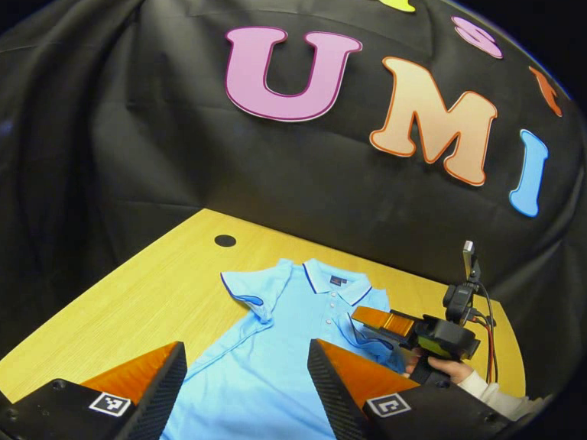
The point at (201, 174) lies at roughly 0.618 m from the camera.
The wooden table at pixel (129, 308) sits 0.315 m from the camera.
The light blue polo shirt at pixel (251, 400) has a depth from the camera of 0.231 m.
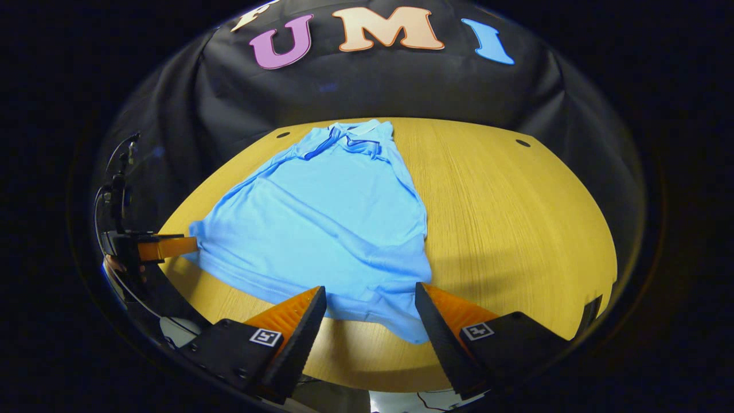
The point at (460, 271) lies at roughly 0.158 m from the camera.
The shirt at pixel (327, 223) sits 0.219 m from the camera.
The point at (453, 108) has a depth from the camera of 0.520 m.
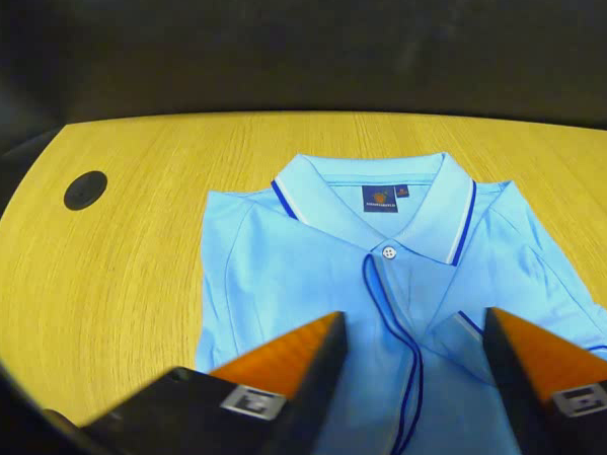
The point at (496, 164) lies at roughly 0.262 m from the camera.
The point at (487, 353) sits 0.126 m from the camera.
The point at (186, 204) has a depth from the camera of 0.244 m.
